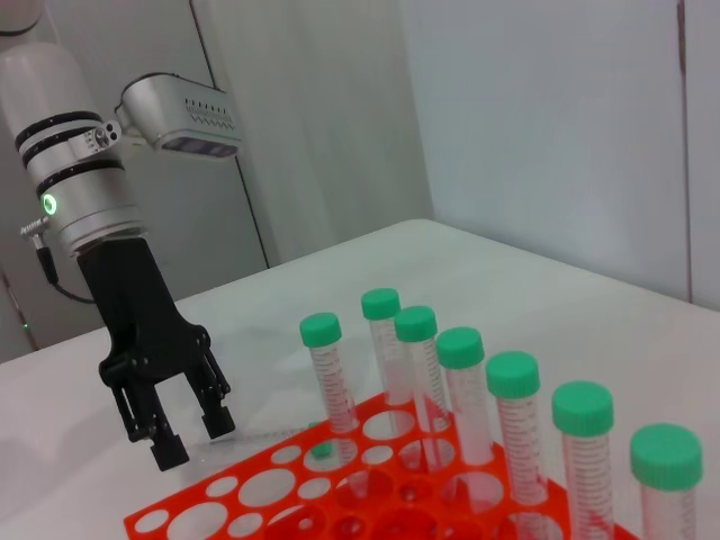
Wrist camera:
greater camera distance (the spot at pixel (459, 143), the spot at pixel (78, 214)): The spot at pixel (459, 143).
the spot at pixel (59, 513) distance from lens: 44.9 cm.
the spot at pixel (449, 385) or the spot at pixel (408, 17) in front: The spot at pixel (449, 385).
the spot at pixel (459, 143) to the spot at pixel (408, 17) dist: 15.2 cm.
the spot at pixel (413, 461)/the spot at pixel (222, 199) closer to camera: The spot at pixel (413, 461).
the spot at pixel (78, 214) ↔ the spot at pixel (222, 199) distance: 117.0 cm.
